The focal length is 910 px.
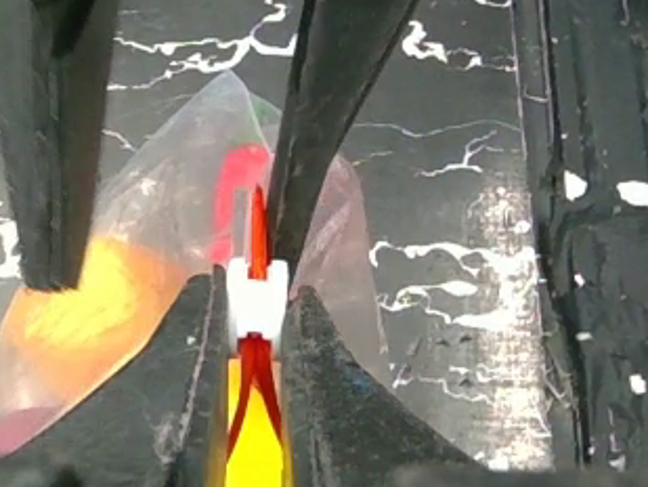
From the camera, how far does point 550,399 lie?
0.40m

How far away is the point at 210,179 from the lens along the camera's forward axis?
0.44 meters

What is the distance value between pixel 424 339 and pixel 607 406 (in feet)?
0.27

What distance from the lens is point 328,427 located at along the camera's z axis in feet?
0.29

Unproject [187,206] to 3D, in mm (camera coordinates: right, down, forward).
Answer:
(-66, -18, 435)

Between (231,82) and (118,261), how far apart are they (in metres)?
0.10

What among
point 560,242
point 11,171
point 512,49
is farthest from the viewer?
point 512,49

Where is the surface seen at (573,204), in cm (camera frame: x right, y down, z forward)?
(11.5, -1.9, 42.9)

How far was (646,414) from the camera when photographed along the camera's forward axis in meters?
0.40

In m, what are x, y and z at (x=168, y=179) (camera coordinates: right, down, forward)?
(-0.075, -0.031, 0.432)

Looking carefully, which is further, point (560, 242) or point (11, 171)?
point (560, 242)

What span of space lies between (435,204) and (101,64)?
0.947 ft

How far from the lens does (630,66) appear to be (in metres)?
0.46

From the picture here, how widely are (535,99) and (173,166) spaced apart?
0.18 meters

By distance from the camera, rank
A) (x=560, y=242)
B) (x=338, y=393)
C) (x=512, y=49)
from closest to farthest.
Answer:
1. (x=338, y=393)
2. (x=560, y=242)
3. (x=512, y=49)

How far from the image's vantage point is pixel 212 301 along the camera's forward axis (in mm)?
135

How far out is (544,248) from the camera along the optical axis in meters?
0.42

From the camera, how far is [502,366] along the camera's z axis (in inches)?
15.82

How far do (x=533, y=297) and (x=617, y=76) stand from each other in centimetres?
12.5

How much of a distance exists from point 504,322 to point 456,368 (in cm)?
3.0

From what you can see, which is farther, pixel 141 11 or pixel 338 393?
pixel 141 11

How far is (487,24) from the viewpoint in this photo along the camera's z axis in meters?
0.46
